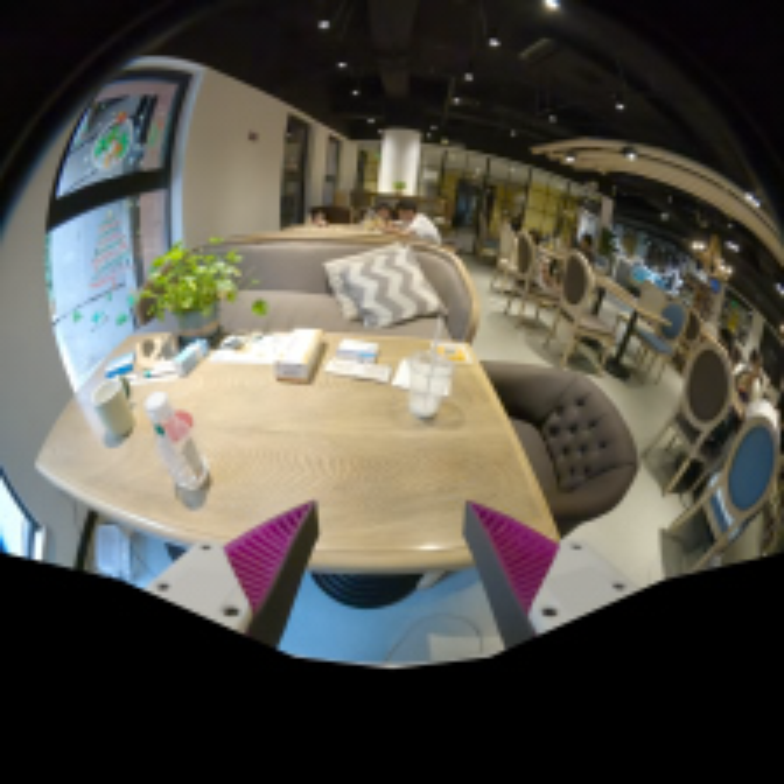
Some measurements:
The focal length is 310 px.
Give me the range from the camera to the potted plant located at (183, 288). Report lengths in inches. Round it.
24 in.
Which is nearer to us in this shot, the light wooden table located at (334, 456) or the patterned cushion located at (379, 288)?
The light wooden table.
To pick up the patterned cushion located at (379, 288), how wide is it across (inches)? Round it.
17 in.
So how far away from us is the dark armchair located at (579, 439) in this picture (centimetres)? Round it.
81 cm.
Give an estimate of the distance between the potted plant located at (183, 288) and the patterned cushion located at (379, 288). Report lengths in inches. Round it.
37 in.
